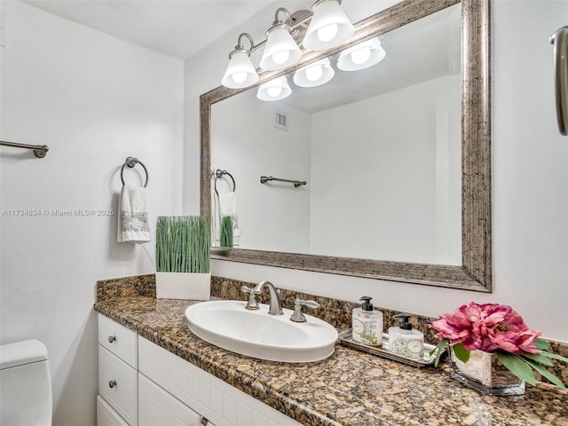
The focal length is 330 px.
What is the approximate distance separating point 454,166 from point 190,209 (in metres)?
1.51

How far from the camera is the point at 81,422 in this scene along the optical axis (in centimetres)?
168

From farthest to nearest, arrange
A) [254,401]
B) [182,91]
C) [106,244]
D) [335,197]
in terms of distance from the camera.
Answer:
[182,91] → [106,244] → [335,197] → [254,401]

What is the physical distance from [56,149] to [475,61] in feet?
5.88

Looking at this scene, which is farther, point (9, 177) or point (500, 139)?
point (9, 177)

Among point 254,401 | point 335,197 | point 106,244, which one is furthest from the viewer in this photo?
point 106,244

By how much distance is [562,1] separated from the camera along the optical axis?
2.76ft

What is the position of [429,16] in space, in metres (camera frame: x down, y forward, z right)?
(-0.64, 1.08, 0.47)

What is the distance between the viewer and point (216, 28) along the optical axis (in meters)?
1.78

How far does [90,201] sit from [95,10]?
929 millimetres

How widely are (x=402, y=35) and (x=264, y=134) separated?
751 millimetres

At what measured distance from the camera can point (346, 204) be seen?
1317mm

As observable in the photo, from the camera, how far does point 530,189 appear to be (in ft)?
2.87

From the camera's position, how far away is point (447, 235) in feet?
3.38

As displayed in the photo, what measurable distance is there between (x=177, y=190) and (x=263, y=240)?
0.78m

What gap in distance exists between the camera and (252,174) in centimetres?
171

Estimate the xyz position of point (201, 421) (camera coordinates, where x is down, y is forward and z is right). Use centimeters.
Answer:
(64, 103, -26)

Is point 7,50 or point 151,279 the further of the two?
point 151,279

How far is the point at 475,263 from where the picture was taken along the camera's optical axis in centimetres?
95

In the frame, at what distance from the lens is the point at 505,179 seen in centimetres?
91

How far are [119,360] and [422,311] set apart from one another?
4.35ft

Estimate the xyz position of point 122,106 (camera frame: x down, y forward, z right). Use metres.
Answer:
(-0.60, 1.86, -0.90)
